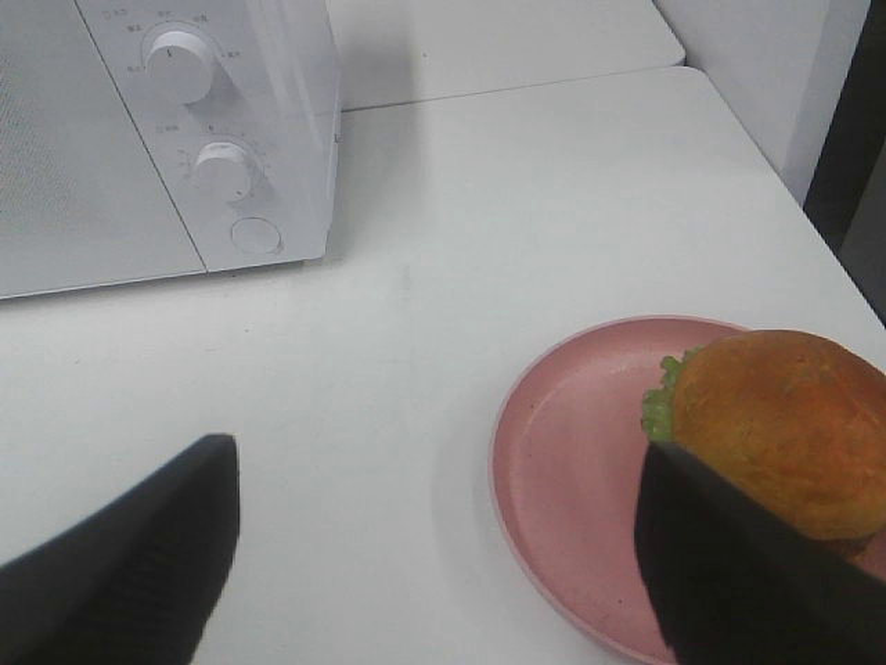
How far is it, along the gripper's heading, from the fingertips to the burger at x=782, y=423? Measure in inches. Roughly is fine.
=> 5 inches
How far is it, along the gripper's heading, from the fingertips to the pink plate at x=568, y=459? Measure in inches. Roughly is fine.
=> 9 inches
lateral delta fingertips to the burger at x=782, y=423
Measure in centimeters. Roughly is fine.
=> 13 centimeters to the right
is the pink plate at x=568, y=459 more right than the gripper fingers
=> yes
